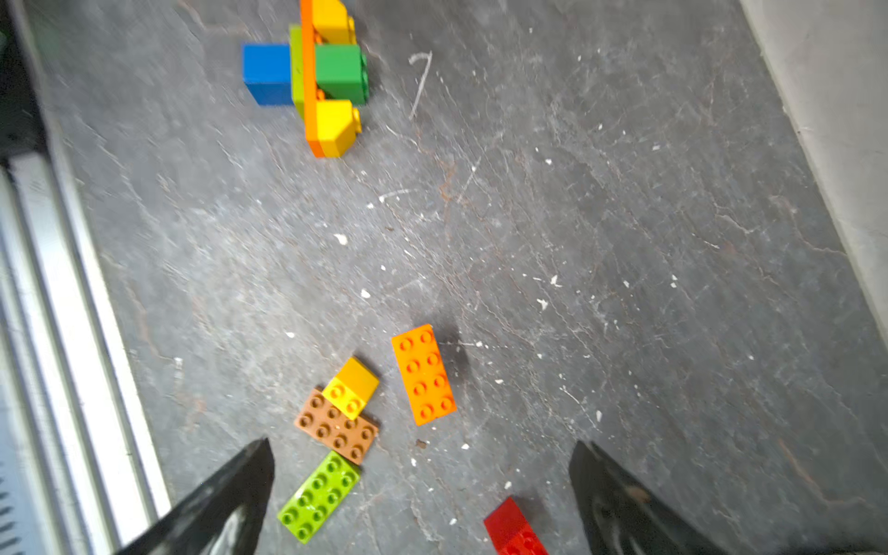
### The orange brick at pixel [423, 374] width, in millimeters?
33 mm

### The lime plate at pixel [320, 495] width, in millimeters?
33 mm

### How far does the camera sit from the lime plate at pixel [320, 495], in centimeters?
25.5 cm

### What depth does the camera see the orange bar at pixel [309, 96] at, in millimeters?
257 mm

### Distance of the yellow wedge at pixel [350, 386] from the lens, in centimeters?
24.6 cm

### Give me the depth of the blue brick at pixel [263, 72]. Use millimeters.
256 mm

